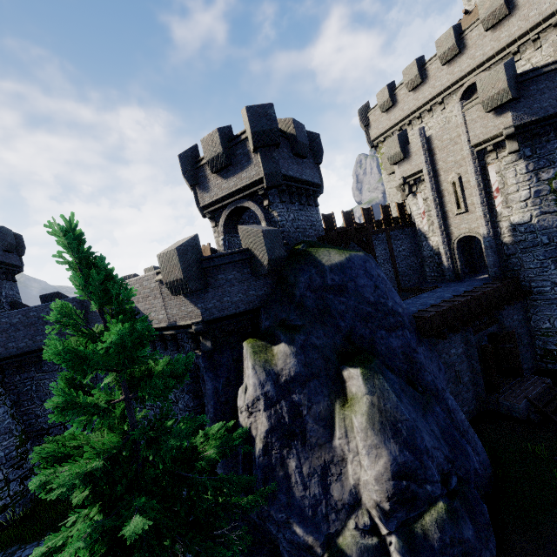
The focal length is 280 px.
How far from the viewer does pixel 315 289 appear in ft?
39.4

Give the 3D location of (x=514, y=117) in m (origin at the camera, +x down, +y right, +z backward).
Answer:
(-8.81, 12.89, -15.20)

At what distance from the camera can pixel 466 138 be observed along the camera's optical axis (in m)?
17.2

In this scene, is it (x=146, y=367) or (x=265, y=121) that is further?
(x=265, y=121)

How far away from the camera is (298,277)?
39.6 feet

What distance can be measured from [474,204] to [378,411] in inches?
634

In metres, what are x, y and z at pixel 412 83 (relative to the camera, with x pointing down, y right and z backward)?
(-16.25, 11.18, -23.16)

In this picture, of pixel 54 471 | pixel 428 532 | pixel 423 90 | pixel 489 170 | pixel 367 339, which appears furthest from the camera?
pixel 423 90

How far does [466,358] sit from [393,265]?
368 inches

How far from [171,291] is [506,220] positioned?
19419 millimetres

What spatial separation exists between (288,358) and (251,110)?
11.0m

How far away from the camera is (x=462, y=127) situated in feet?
56.7

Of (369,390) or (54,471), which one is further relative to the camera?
(369,390)

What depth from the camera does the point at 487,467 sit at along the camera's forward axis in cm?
1073

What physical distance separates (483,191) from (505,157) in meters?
2.01

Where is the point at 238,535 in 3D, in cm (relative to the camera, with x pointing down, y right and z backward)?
(732, -113, -792)

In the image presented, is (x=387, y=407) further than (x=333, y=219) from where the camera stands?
No

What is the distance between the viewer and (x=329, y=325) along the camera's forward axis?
1107 centimetres

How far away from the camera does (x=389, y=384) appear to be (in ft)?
30.9

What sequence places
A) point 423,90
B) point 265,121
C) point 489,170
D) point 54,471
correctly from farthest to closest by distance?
point 423,90 → point 489,170 → point 265,121 → point 54,471

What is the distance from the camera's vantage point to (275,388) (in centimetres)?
979

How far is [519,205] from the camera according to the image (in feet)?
53.0

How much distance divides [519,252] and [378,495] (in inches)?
643
